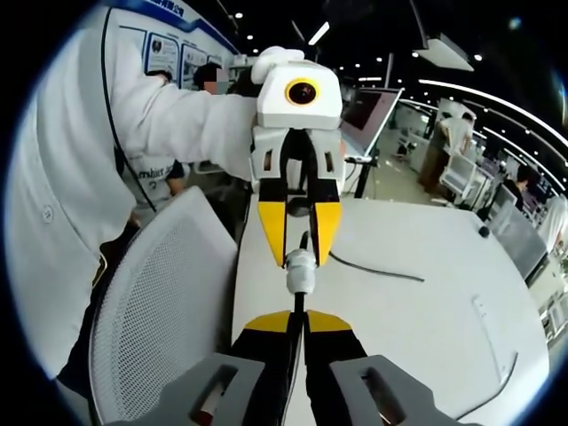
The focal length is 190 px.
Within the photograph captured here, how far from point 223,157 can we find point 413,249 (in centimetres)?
49.5

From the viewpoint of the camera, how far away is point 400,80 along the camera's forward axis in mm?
3272

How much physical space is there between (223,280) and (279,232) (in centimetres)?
23.4

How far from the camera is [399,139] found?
12.262ft

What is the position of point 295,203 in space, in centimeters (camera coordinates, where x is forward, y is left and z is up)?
(49.4, -0.7, 4.6)

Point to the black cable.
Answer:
(299,304)

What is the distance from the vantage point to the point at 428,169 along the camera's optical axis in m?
2.61

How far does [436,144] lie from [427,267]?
3.31m

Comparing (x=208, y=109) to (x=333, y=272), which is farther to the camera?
(x=333, y=272)

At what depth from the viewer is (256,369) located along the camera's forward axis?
49 millimetres

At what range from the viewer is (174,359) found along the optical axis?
0.496 ft

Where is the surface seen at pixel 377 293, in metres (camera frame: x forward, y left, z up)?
(0.325, -0.168, -0.142)

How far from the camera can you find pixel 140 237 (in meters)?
0.18

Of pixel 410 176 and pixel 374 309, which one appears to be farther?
pixel 410 176

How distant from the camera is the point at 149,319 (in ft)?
0.50

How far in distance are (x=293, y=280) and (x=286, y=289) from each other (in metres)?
0.22

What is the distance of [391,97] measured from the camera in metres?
0.40

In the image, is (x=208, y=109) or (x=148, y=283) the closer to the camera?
(x=148, y=283)
